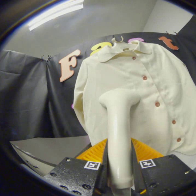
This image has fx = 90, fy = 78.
Query: Which has more distance from the camera: the steamer at (x=118, y=131) or the shirt at (x=142, y=94)?
Options: the shirt | the steamer
Result: the shirt
Query: Which has more distance from the camera: point (x=102, y=65) or point (x=90, y=132)?
Options: point (x=102, y=65) | point (x=90, y=132)
Result: point (x=102, y=65)
Query: Which has more distance from the camera: point (x=170, y=147) or point (x=123, y=147)?
Options: point (x=123, y=147) | point (x=170, y=147)
Result: point (x=170, y=147)
Query: Which has more distance from the camera: point (x=89, y=159) or point (x=175, y=124)?
Options: point (x=175, y=124) | point (x=89, y=159)
Result: point (x=175, y=124)
Query: The steamer at (x=118, y=131) from the shirt at (x=142, y=94), distance?
Options: 275 millimeters | 163 millimeters | 96 millimeters
Result: 163 millimeters
